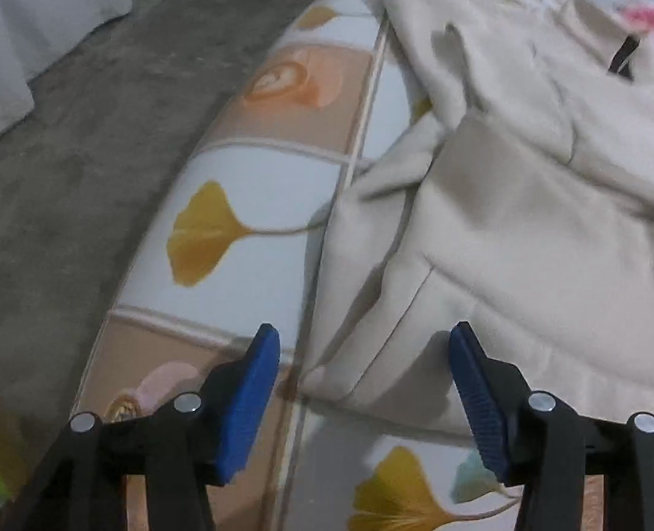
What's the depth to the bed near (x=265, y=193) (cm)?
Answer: 16.5
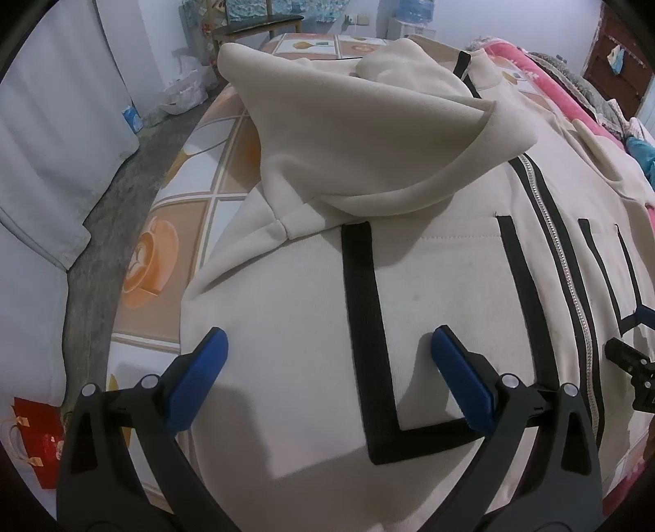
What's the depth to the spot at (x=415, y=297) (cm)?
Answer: 11.9
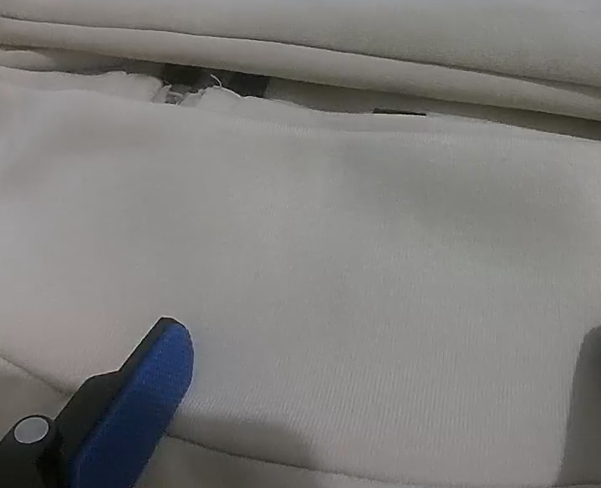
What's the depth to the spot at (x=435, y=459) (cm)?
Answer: 9.9
